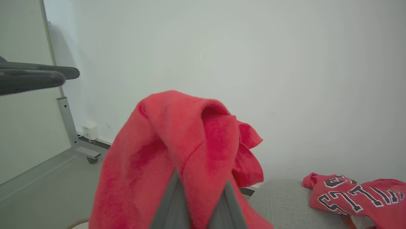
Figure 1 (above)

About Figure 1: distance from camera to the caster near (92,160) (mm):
899
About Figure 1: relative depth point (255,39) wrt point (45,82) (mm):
424
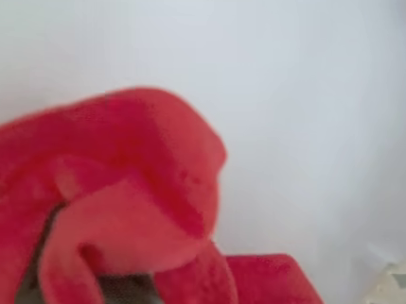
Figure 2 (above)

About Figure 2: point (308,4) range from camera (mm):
173
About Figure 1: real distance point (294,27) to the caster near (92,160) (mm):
1155
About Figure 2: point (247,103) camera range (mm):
170
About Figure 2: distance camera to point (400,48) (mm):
180
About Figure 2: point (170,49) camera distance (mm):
154
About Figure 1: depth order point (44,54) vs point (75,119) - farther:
point (75,119)
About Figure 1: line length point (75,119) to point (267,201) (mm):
1262
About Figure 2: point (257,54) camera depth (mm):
169
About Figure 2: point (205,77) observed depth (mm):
161
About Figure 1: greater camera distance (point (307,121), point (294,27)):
point (307,121)
